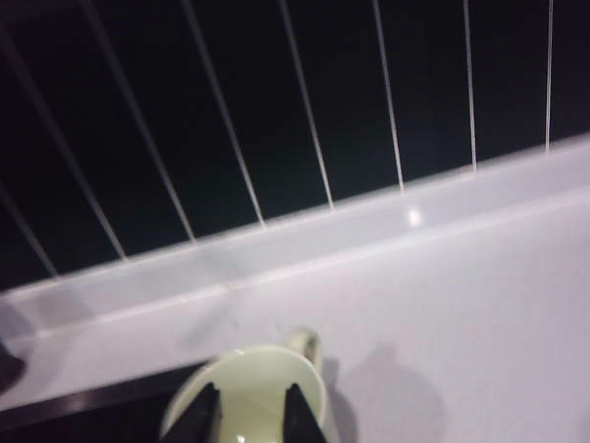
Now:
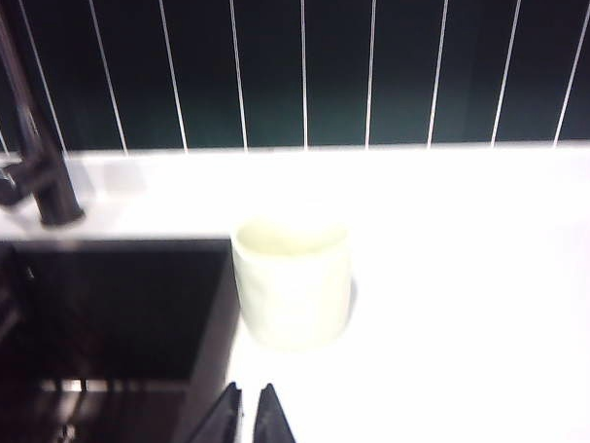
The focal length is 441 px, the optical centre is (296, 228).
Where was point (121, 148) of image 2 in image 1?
[50, 275]
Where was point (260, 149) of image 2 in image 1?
[210, 237]
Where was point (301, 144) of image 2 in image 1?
[256, 221]
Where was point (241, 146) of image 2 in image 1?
[187, 239]
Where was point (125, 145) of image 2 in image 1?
[55, 270]
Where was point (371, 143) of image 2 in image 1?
[336, 199]
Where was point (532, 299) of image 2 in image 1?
[579, 383]
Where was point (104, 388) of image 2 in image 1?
out of view
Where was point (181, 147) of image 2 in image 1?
[118, 257]
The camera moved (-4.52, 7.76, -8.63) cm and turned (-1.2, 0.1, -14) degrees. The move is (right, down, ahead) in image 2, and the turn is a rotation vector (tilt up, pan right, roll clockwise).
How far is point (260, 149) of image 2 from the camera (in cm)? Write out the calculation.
Same point in image 1: (210, 237)
Lens distortion: small
Corrected for the turn = (210, 237) rotated by (1.2, -0.1, 14) degrees = (211, 207)
Shift in y = 207 - 149 = 58 px
Pixels from centre = 207 - 228 = -21 px
Depth = (focal length * move down - pixels from centre * move ahead) / shift = (441 * 7.76 - (-21) * (-8.63)) / 58 = (3422.16 - 181.23) / 58 = 3240.93 / 58 = 55.9 cm
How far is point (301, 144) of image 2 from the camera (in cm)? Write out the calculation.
Same point in image 1: (256, 221)
Lens distortion: small
Corrected for the turn = (256, 221) rotated by (1.2, -0.1, 14) degrees = (259, 202)
Shift in y = 202 - 144 = 58 px
Pixels from centre = 202 - 228 = -26 px
Depth = (focal length * move down - pixels from centre * move ahead) / shift = (441 * 7.76 - (-26) * (-8.63)) / 58 = (3422.16 - 224.38) / 58 = 3197.78 / 58 = 55.1 cm
